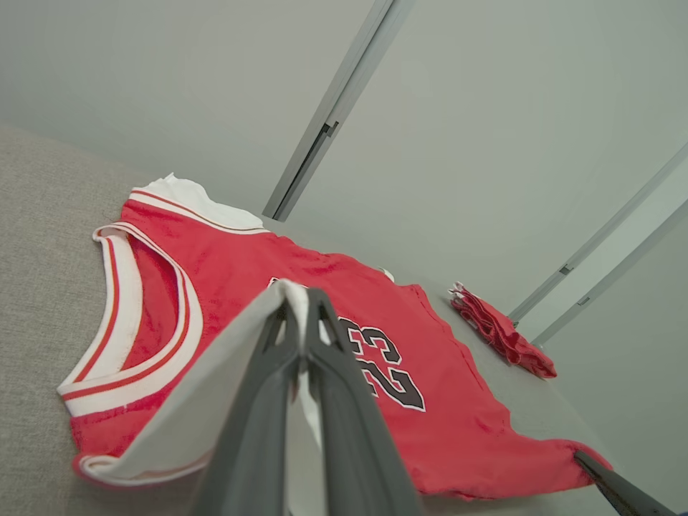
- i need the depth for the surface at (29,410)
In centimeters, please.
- 15.0 centimeters, roughly.
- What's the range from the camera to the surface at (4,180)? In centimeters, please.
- Roughly 25.9 centimeters from the viewpoint.
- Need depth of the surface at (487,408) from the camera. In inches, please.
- Approximately 14.9 inches.
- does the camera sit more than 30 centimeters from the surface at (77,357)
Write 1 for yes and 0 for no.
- 0
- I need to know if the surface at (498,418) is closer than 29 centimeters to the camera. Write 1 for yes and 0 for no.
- 0
